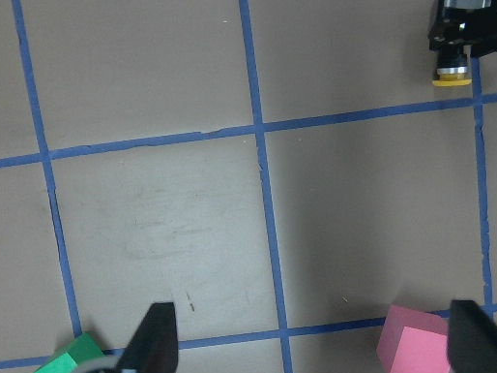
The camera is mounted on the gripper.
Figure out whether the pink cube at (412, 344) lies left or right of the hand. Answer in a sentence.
Aligning the TCP with the pink cube at (412, 344) requires a shift to the right.

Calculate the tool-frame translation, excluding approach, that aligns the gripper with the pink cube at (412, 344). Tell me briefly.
It's 119 millimetres right and 170 millimetres down.

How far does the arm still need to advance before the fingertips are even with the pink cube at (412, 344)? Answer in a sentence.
The gripper's remaining advance to be level with the pink cube at (412, 344) is 280 millimetres.

